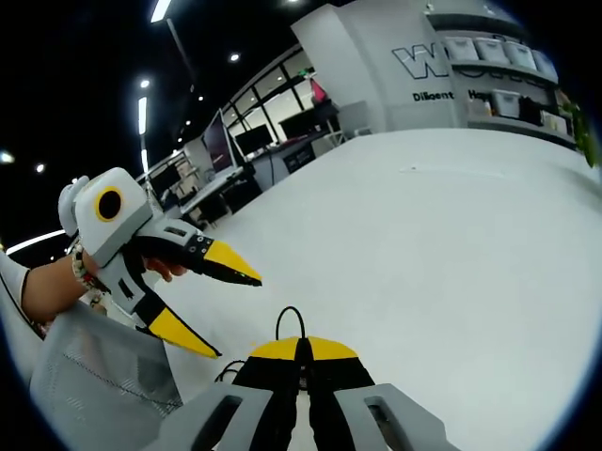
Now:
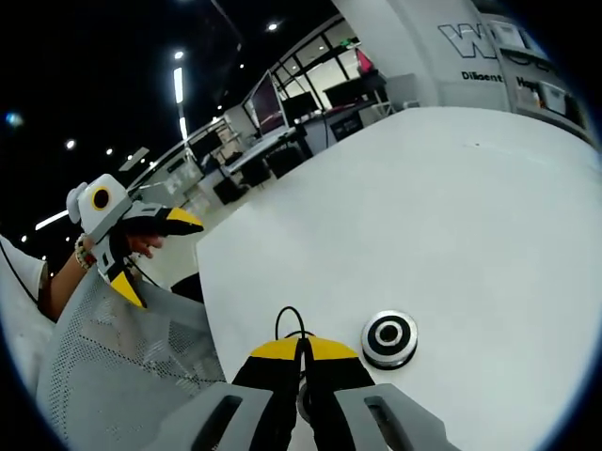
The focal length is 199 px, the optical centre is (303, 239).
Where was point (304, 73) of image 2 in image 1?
[261, 105]
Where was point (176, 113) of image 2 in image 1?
[138, 144]
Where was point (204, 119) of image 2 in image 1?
[164, 152]
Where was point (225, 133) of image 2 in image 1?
[184, 167]
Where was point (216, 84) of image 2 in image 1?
[175, 117]
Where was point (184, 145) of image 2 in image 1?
[145, 178]
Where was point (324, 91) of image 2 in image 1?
[280, 123]
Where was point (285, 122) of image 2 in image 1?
[233, 162]
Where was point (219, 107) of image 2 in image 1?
[179, 140]
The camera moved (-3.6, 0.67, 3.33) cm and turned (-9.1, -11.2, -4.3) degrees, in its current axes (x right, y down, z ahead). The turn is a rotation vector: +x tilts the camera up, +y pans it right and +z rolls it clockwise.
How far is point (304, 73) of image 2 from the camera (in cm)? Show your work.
In image 1: (261, 105)
Lens distortion: too large to triangulate
Depth by eye ≈ 304.5 cm
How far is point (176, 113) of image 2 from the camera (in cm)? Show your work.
In image 1: (138, 144)
Lens distortion: too large to triangulate
Depth by eye ≈ 302.1 cm
